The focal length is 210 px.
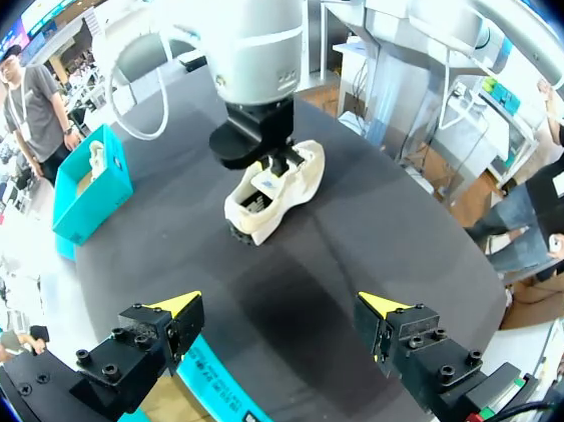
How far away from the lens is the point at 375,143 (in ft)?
2.867

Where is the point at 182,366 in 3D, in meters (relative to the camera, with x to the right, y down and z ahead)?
(-0.147, 0.230, 0.225)

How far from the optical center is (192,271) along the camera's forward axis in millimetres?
423

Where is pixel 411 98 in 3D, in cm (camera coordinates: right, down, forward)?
(48.2, -42.3, 60.1)

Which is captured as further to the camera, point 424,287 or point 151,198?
point 151,198

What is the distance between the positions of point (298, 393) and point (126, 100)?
3975 millimetres

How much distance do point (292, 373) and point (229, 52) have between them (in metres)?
0.478

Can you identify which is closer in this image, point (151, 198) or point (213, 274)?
point (213, 274)

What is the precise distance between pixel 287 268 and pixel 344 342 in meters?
0.191

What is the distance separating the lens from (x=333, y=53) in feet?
5.902

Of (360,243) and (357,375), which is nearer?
(357,375)

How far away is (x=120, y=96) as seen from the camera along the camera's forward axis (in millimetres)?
2327

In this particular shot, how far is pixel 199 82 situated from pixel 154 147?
44.4cm

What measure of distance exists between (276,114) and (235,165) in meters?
0.080

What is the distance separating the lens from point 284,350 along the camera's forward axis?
0.339m

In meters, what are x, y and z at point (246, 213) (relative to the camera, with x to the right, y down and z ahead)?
(-0.063, 0.004, 0.378)

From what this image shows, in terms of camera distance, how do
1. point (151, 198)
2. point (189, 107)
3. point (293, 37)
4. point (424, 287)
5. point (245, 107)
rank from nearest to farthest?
point (293, 37), point (245, 107), point (424, 287), point (151, 198), point (189, 107)

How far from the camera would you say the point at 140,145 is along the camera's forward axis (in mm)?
647

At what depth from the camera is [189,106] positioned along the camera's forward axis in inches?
28.58

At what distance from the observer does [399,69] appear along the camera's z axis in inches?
20.82

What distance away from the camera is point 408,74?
0.523 m

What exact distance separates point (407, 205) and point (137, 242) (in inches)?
27.52

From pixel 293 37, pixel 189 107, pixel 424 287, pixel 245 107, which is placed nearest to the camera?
pixel 293 37
